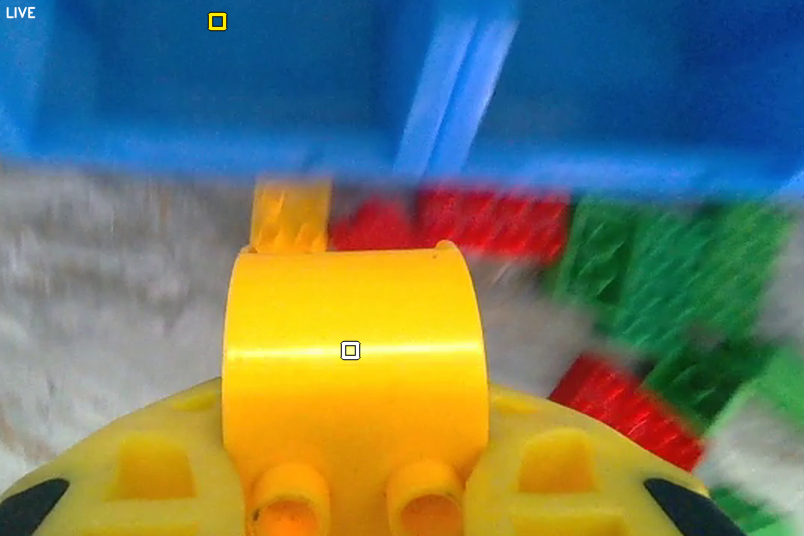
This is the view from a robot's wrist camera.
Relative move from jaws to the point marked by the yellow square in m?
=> left: 0.060m, up: 0.031m and forward: 0.205m
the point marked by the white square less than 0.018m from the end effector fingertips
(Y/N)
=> N
